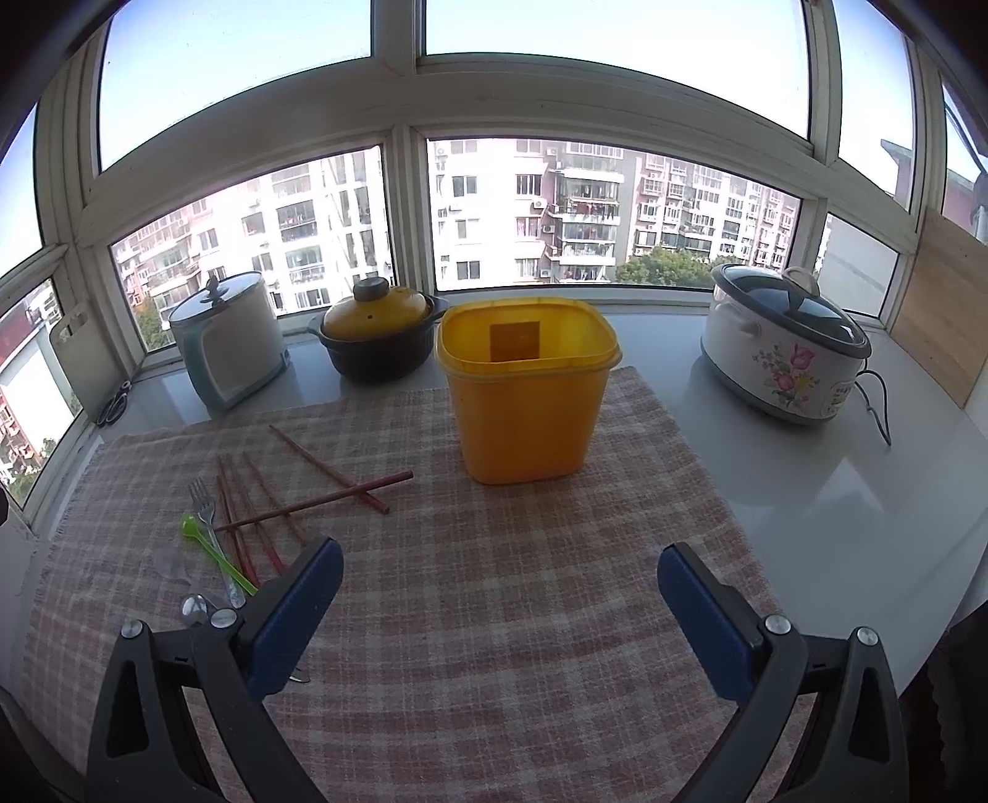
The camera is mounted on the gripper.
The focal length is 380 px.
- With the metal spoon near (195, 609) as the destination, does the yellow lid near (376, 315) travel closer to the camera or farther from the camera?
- closer
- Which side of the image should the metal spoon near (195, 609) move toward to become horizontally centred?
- right
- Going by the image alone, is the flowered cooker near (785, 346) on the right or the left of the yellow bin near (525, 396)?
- right
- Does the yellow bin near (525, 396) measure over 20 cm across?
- no
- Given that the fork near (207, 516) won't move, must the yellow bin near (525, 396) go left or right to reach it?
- left
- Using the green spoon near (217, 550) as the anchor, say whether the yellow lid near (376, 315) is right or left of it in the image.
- right
